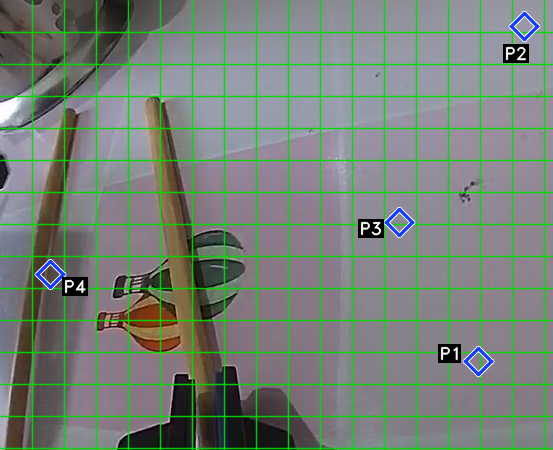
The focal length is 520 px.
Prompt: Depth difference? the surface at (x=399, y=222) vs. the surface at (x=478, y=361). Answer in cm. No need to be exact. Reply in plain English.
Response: By about 3 centimeters.

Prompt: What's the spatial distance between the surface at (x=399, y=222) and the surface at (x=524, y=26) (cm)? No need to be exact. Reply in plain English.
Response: 9 centimeters

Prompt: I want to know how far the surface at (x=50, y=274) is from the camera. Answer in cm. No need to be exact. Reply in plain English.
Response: About 19 centimeters.

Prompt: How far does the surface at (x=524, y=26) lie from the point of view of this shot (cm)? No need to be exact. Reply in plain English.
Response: Close to 16 centimeters.

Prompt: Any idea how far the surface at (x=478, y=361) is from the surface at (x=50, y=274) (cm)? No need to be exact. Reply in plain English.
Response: I'd say 16 centimeters.

